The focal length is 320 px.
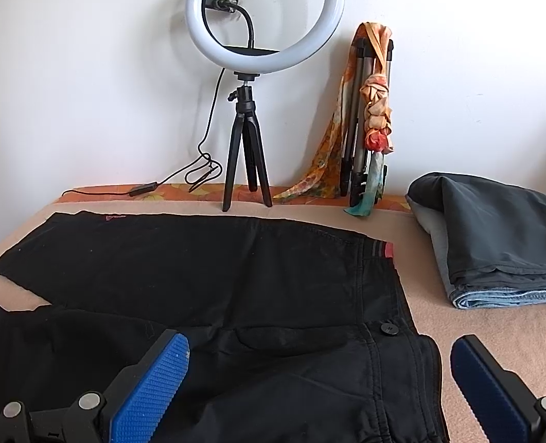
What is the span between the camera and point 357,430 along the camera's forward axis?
19.5 centimetres

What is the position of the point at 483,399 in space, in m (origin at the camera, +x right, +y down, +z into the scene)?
(0.059, 0.051, 0.064)

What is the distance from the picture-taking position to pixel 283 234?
45.1 cm

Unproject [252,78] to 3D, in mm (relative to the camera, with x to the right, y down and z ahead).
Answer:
(-38, -229, 471)

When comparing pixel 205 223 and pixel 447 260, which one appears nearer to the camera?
pixel 447 260

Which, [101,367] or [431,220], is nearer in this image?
[101,367]

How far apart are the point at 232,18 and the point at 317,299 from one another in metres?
0.503

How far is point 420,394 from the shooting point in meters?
0.210

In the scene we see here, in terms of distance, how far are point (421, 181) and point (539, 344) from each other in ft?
0.958

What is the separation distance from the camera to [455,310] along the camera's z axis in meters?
0.312

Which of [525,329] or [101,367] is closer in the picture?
[101,367]

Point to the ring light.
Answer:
(263,14)

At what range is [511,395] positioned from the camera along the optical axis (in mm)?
54

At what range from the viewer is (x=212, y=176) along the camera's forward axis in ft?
2.148

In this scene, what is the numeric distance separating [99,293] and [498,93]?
29.45 inches

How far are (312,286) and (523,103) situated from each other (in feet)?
1.879

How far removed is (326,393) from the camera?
215mm

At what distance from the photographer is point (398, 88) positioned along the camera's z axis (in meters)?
0.512
